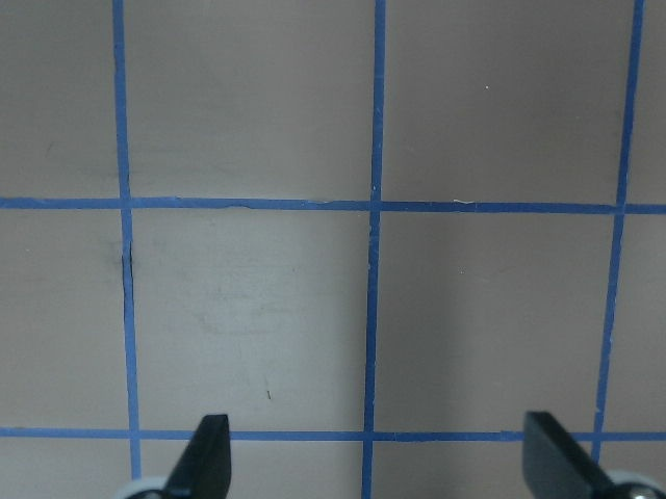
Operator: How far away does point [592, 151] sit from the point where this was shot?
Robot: It's about 46.6 cm away.
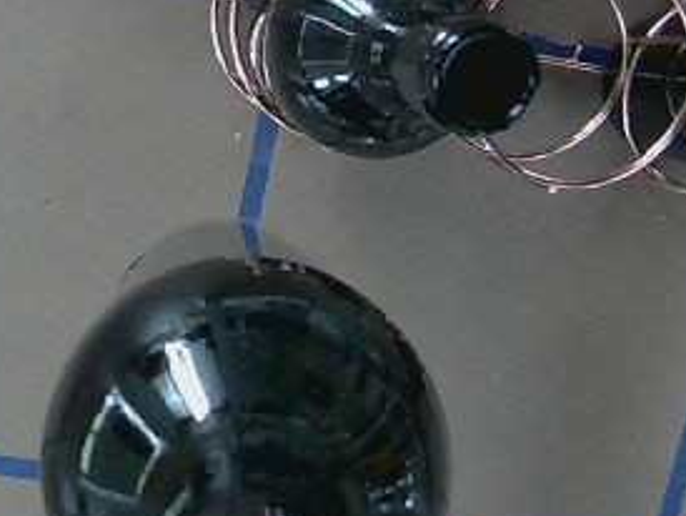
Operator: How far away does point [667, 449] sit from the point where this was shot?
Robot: It's about 61.1 cm away.
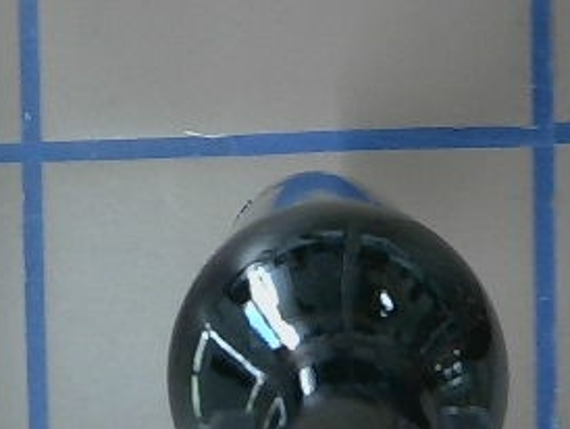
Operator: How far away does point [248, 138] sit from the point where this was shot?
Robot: It's about 45.4 cm away.
